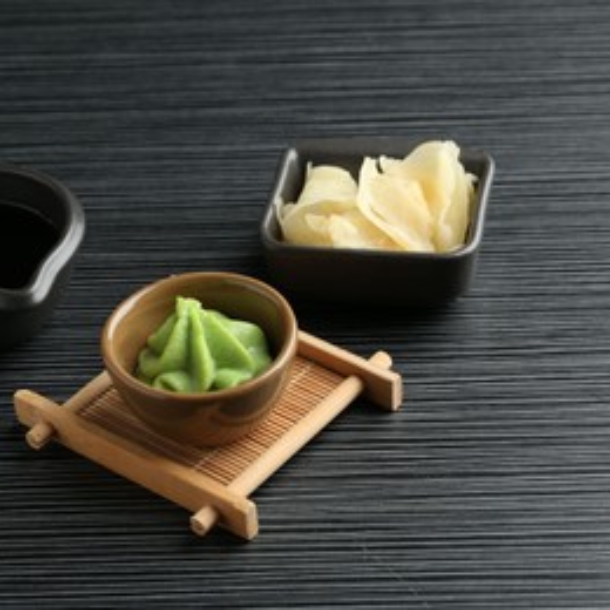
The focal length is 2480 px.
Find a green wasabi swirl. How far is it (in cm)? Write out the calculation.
Location: (202, 350)
Endpoints: (139, 355), (266, 346)
Apparent span = sqrt((266 - 139)^2 + (355 - 346)^2) = 127 px
True span ≈ 4.2 cm
Distance = focal length * true span / apparent span = 2480 * 4.2 / 127 = 82.0 cm
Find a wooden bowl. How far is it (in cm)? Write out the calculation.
Location: (207, 404)
Endpoints: (106, 369), (296, 343)
Apparent span = sqrt((296 - 106)^2 + (369 - 343)^2) = 192 px
True span ≈ 6.4 cm
Distance = focal length * true span / apparent span = 2480 * 6.4 / 192 = 82.7 cm
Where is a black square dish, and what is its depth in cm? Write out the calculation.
Location: (367, 261)
Endpoints: (263, 221), (477, 252)
Apparent span = sqrt((477 - 263)^2 + (252 - 221)^2) = 216 px
True span ≈ 7.8 cm
Distance = focal length * true span / apparent span = 2480 * 7.8 / 216 = 89.6 cm
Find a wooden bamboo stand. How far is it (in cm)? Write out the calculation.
Location: (226, 463)
Endpoints: (29, 444), (400, 402)
Apparent span = sqrt((400 - 29)^2 + (444 - 402)^2) = 373 px
True span ≈ 12.7 cm
Distance = focal length * true span / apparent span = 2480 * 12.7 / 373 = 84.4 cm
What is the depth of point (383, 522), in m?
0.828
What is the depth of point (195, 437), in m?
0.830
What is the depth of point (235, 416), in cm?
82.2
